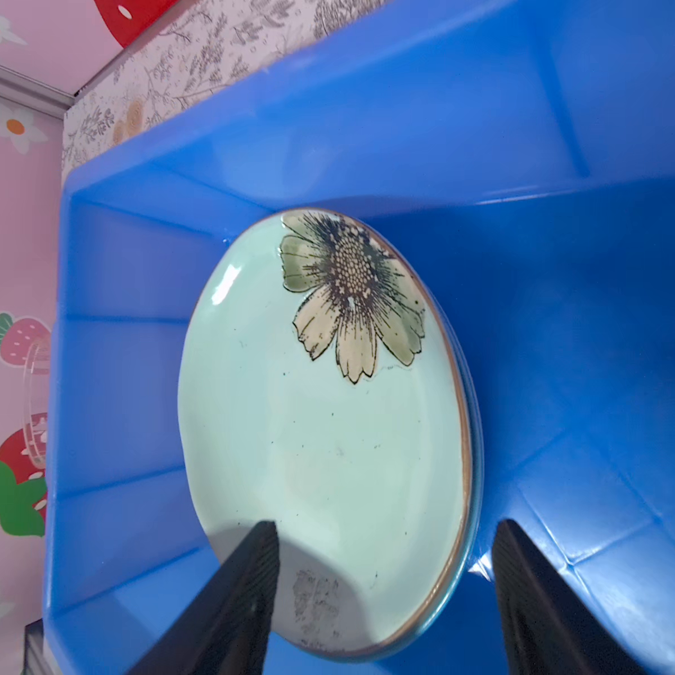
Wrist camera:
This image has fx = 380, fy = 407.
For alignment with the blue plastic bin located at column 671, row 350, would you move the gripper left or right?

right

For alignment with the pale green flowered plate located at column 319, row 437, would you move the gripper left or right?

left

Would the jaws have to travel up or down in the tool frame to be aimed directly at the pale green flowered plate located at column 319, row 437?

down

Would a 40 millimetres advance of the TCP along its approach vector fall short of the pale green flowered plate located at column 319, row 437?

yep

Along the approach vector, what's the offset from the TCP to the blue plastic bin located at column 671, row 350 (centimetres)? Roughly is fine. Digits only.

5

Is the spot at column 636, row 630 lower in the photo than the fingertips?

yep

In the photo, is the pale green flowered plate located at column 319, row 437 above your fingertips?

yep

